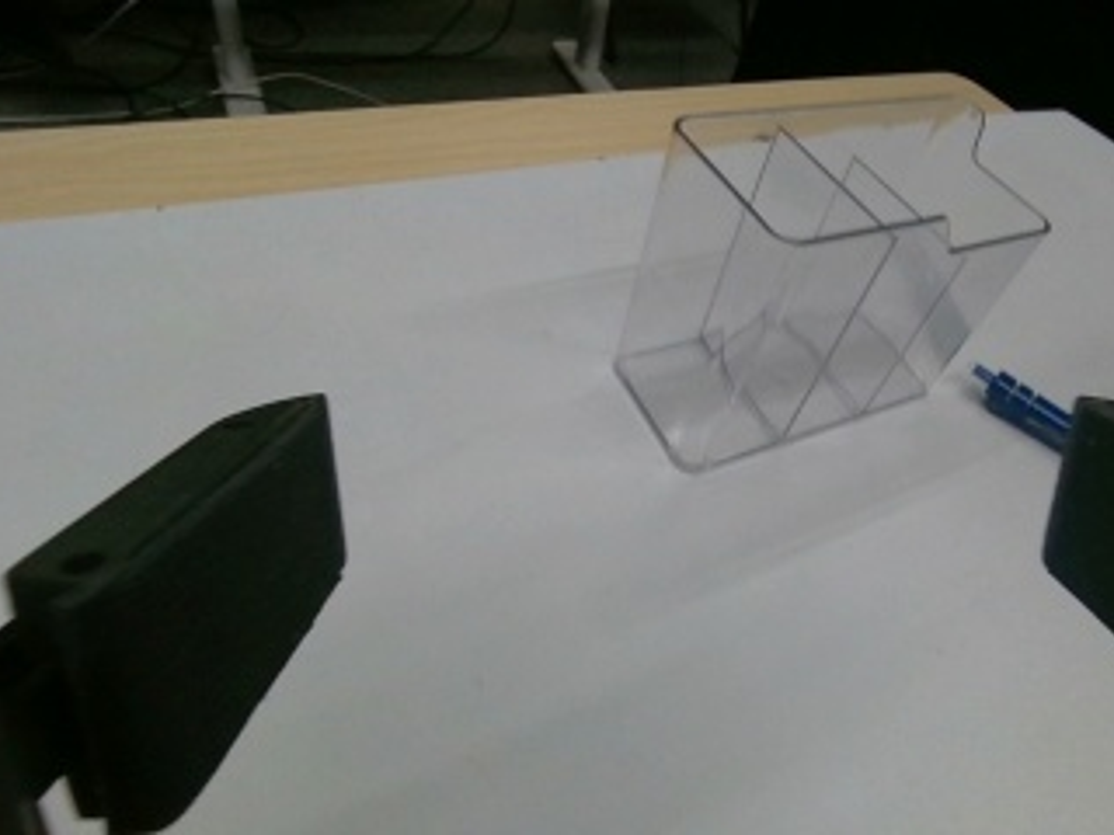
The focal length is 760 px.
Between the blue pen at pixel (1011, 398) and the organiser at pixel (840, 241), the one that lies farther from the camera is the blue pen.
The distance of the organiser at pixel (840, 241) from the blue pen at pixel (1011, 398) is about 15.8 cm.
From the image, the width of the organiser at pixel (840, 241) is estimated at 14.4 cm.
